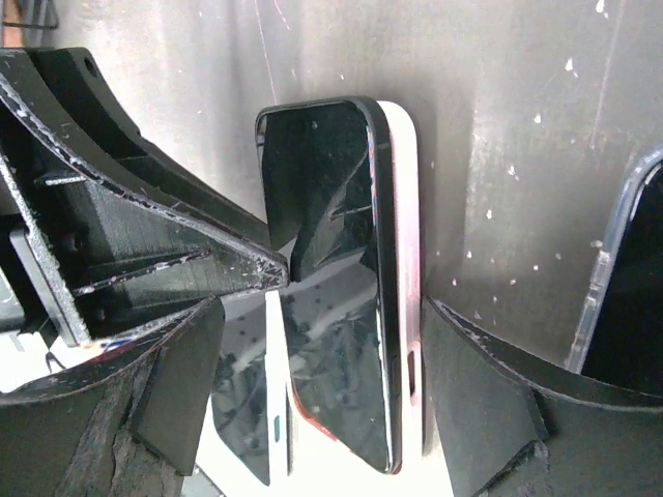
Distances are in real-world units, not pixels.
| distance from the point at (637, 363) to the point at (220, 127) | 0.204 metres. |
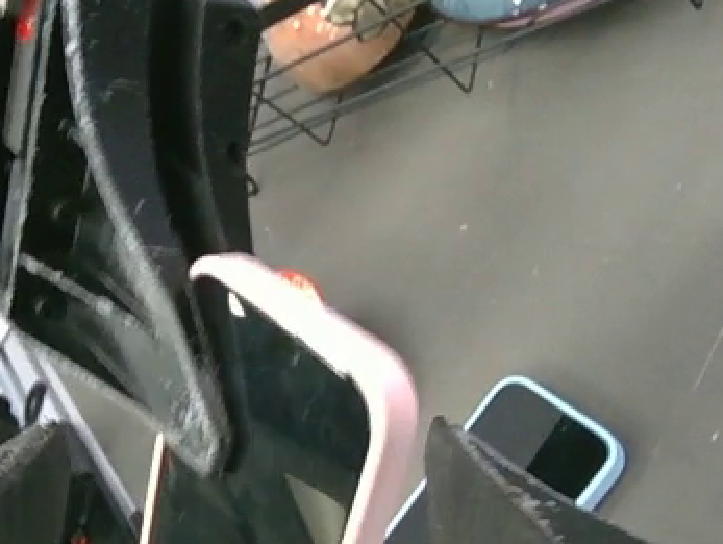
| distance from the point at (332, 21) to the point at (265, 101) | 0.116 metres. |
